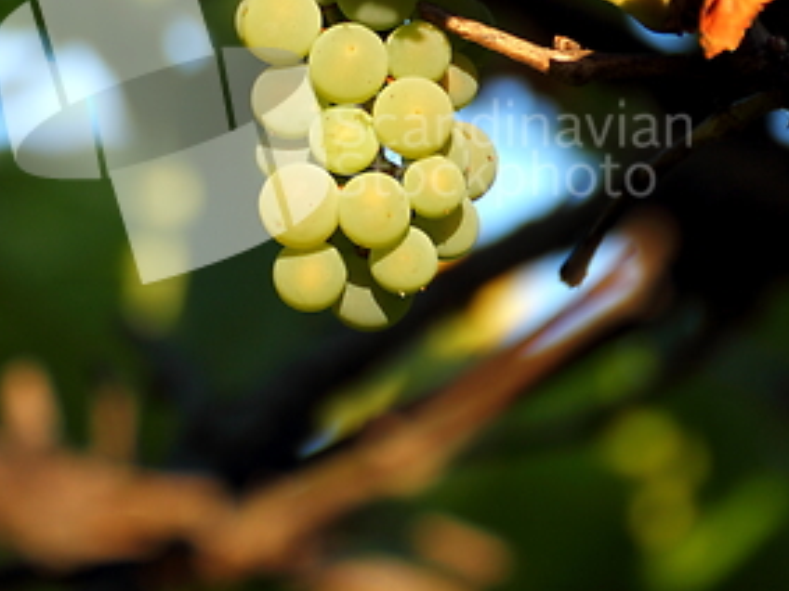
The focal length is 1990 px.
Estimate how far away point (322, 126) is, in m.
0.389
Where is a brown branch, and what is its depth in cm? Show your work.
Location: (561, 54)
Endpoints: (422, 15), (684, 71)
Size in the image = √((684 - 422)² + (71 - 15)²) = 268 px
Actual size ≈ 4.9 cm
Distance from the camera = focal length × actual size / size in the image = 1990 × 4.9 / 268 = 36.4 cm
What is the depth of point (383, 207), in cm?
38.1
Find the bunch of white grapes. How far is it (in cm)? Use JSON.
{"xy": [366, 112], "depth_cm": 39.4}
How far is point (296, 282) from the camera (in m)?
0.389
